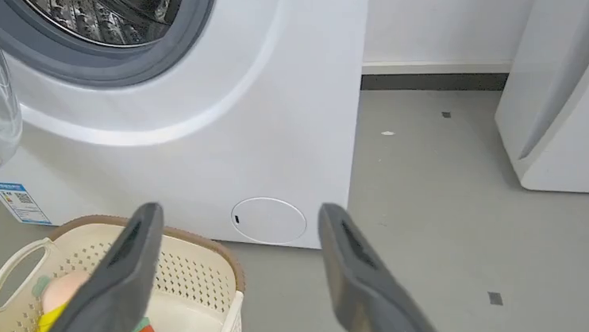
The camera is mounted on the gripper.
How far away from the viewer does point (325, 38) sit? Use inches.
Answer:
15.4
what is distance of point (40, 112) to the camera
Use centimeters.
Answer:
50.1
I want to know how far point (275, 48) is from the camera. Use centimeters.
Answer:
40.1
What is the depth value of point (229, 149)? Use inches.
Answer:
19.5
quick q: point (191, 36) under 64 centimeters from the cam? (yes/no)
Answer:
yes
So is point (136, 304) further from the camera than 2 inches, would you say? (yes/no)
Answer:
yes
